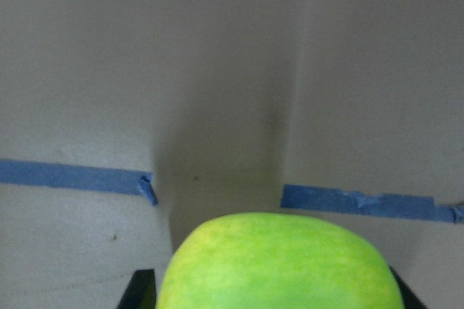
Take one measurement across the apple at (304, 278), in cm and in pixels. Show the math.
Actual size ~ 7.1 cm
Endpoints: (164, 278), (394, 278)
Apparent size = 394 - 164 = 230 px
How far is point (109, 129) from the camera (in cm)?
15.2
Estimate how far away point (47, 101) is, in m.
0.149
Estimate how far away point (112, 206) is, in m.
0.159
